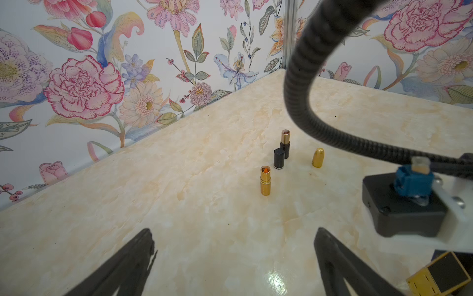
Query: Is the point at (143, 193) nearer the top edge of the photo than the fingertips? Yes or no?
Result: Yes.
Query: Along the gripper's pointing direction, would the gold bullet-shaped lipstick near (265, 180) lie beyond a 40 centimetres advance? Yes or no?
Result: no
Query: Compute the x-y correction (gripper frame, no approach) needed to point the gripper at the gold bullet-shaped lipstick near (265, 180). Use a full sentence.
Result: The in-plane displacement from the gripper axis to the gold bullet-shaped lipstick near (265, 180) amounts to 5.3 centimetres to the right and 9.4 centimetres down.
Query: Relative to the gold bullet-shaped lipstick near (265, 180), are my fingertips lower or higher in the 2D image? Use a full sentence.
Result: In the 2D image, the fingertips appear lower than the gold bullet-shaped lipstick near (265, 180).
